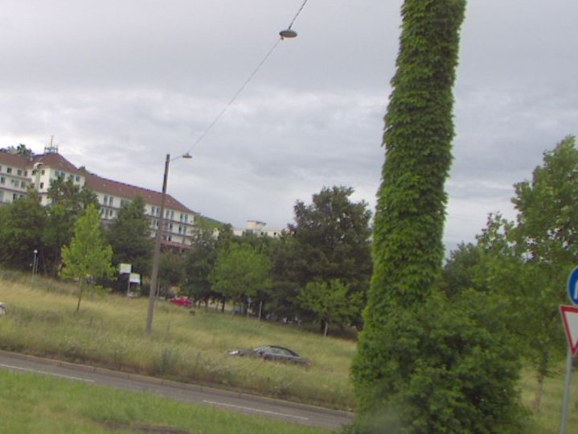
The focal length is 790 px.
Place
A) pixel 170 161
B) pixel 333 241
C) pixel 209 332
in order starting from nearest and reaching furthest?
1. pixel 170 161
2. pixel 209 332
3. pixel 333 241

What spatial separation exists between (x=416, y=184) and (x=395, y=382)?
3058 mm

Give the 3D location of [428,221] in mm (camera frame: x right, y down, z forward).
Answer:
(2174, 99, 13636)

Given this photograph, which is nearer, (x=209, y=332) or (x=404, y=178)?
(x=404, y=178)

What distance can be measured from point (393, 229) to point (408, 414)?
2.94 meters

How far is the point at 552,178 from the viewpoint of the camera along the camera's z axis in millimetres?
32767

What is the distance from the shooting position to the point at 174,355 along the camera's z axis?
26.6 m

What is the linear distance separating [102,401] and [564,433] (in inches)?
799

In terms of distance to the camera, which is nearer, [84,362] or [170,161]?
[84,362]

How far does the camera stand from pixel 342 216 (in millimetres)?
82980

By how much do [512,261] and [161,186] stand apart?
21208mm

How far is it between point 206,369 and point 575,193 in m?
15.3

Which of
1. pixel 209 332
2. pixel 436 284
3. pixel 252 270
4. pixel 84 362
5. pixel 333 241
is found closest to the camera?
pixel 436 284

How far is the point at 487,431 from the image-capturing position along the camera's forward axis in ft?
40.8

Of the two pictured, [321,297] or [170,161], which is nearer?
[170,161]

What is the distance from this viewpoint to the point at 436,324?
12563mm

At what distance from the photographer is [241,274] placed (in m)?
70.7

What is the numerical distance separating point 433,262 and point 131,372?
1423cm

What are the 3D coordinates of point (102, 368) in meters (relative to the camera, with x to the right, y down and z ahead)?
(-5.96, 4.65, 24.78)

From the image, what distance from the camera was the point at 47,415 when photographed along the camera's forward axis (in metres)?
9.40

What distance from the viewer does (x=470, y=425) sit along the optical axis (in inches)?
492

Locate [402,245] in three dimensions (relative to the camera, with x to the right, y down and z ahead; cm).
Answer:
(175, 46, 1336)

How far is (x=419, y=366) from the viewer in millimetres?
12259
